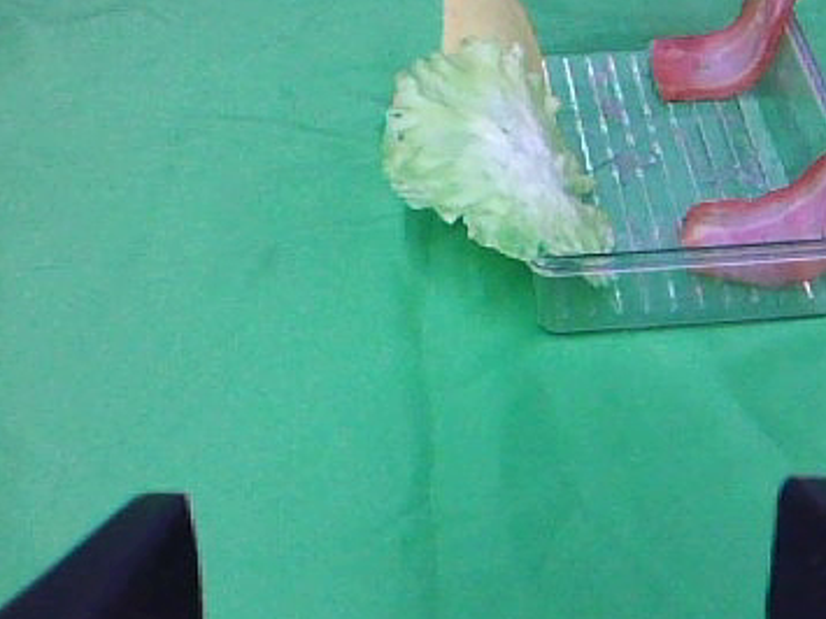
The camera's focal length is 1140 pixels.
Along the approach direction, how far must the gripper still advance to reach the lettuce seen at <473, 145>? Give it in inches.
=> 12.8in
